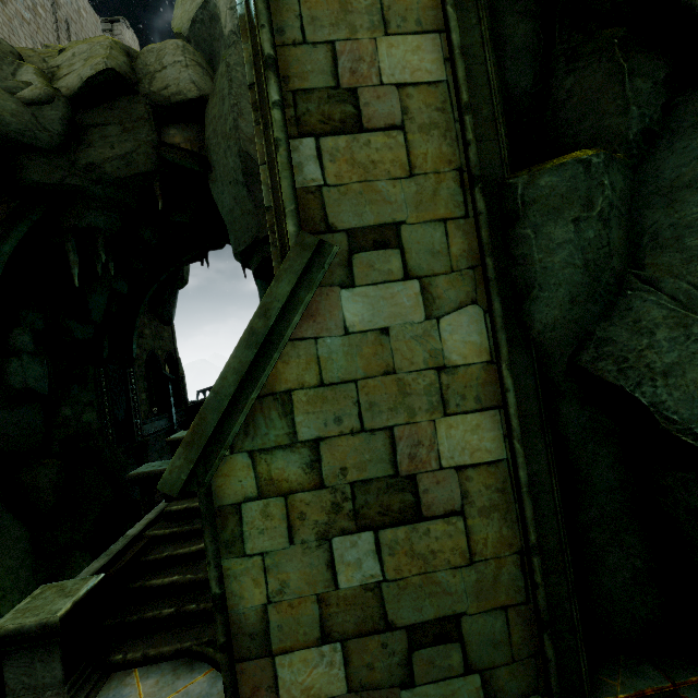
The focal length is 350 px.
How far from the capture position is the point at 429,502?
2.89 metres

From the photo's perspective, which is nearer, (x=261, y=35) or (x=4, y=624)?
(x=261, y=35)

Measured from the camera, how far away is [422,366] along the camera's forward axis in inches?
115

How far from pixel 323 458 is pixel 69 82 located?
664 inches

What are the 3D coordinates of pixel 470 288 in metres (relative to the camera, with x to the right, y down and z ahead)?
(1.04, -0.52, 2.98)

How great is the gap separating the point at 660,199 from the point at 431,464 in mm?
2789

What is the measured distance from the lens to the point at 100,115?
12.9 metres

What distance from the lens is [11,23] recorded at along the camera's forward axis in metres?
15.6

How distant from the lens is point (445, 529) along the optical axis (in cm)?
289

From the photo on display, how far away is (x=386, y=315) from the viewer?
291cm

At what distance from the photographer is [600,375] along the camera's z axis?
2.66 m

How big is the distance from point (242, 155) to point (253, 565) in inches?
478

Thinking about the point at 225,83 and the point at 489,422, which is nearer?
the point at 489,422

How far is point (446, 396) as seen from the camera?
2930 millimetres

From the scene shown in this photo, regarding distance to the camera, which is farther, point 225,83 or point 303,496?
point 225,83

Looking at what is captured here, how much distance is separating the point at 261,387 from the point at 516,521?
7.90ft

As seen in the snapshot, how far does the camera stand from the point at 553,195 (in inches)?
108

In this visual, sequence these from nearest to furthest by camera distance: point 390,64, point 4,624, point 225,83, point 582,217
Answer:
point 582,217
point 390,64
point 4,624
point 225,83

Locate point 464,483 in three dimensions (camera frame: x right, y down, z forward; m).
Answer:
(0.96, 1.12, 2.91)

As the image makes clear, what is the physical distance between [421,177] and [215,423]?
2641 mm

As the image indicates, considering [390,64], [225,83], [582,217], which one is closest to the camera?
[582,217]

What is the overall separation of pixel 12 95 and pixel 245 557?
676 inches

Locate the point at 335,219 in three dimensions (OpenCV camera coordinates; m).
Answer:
(-0.11, -1.08, 2.91)
